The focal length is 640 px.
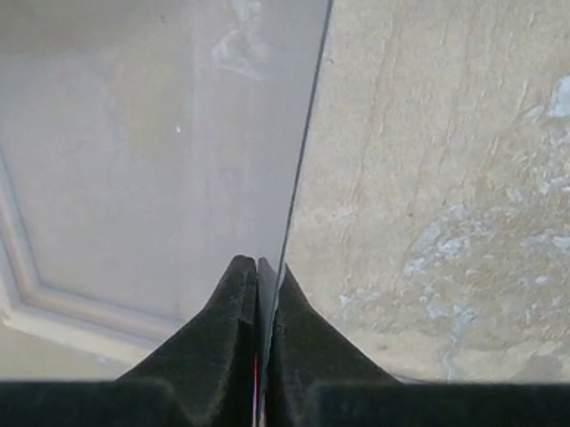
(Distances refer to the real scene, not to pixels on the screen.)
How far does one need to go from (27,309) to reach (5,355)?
0.215ft

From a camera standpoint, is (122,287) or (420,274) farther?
(122,287)

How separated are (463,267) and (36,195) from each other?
221mm

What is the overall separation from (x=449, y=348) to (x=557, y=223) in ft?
0.24

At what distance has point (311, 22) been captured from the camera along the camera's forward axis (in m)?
0.23

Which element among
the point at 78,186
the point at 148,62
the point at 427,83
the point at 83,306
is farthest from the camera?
the point at 83,306

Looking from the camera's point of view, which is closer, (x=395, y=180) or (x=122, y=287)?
(x=395, y=180)

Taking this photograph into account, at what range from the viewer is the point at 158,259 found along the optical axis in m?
0.32

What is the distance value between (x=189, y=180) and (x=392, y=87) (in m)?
0.10

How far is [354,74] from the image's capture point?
0.23 m

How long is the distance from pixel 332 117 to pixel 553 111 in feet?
0.25

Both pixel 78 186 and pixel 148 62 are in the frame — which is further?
pixel 78 186

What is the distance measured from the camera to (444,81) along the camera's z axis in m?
0.22

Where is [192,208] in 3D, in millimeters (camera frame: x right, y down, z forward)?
(-43, -3, 293)

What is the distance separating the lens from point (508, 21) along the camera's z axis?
200mm

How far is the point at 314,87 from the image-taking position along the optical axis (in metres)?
0.24

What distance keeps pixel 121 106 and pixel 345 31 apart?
113mm

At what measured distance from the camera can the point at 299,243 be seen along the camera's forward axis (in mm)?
276

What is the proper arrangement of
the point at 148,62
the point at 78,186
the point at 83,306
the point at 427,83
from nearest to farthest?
the point at 427,83 → the point at 148,62 → the point at 78,186 → the point at 83,306

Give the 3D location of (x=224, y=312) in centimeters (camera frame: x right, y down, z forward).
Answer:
(-1.0, 1.6, 10.4)

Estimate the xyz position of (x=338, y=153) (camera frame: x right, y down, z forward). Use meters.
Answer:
(0.020, -0.023, 0.248)

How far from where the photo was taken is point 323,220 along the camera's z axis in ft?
0.87

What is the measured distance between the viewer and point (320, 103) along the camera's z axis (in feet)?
0.79
